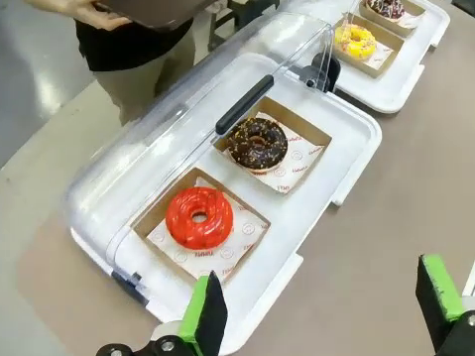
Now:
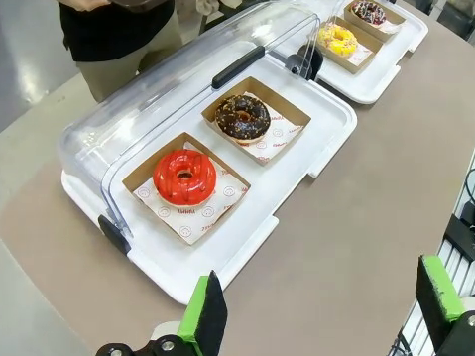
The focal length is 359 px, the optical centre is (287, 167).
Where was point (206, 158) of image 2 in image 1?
[220, 194]
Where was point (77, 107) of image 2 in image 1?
[93, 117]
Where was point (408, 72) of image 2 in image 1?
[432, 70]
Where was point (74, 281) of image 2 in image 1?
[96, 333]
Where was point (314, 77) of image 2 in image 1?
[332, 88]
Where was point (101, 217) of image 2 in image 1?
[114, 273]
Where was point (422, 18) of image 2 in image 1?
[442, 5]
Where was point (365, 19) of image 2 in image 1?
[382, 14]
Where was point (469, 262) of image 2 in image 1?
out of view
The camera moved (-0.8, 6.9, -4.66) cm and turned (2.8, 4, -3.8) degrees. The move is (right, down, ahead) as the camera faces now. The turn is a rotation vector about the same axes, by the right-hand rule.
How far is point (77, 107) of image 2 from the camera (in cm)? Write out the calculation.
Match in image 1: (93, 117)
Lens distortion: too large to triangulate
Depth by eye ≈ 158.5 cm
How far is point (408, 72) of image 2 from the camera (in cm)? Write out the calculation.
Match in image 1: (432, 70)
Lens distortion: too large to triangulate
Depth by eye ≈ 81.4 cm
